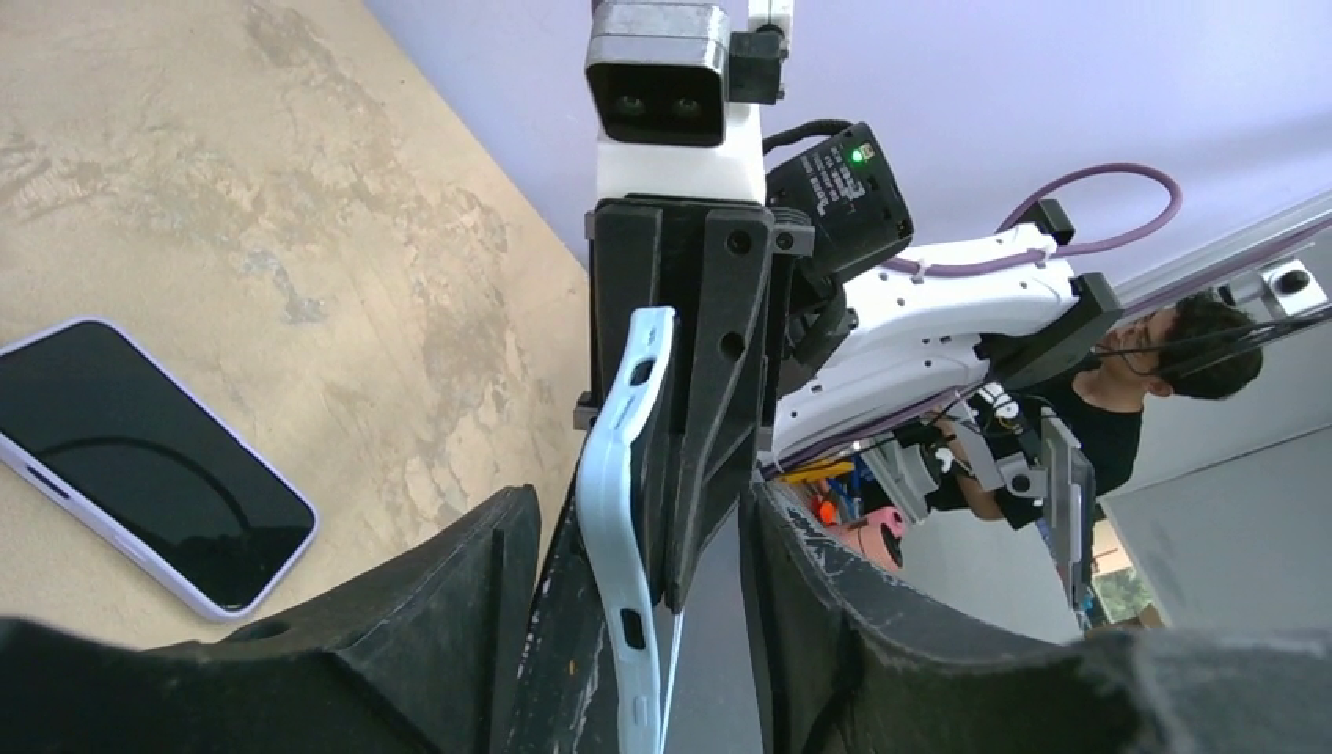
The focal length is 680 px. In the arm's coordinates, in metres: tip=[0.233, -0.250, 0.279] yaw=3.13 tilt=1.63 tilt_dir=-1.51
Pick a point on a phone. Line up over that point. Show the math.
Phone: pixel (113, 440)
Going straight down, the gripper lands at: (627, 504)
Offset right in the image ≈ -0.069 m
Offset up in the image ≈ 0.114 m
Image right, in the arm's axes = (cos(yaw), sin(yaw)) = (cos(3.13), sin(3.13)) = (-1.000, 0.012)
Image up, in the arm's axes = (-sin(yaw), cos(yaw)) = (-0.012, -1.000)
Move = offset right · image right + offset up · image up = -0.069 · (-1.000, 0.012) + 0.114 · (-0.012, -1.000) = (0.068, -0.115) m
Goal = tip + move = (0.233, -0.250) + (0.068, -0.115) = (0.301, -0.365) m
Distance to move = √(0.068² + (-0.115)²) = 0.134 m
Lined up before moving (within 0.02 m)? 0.134 ≥ 0.02, so no
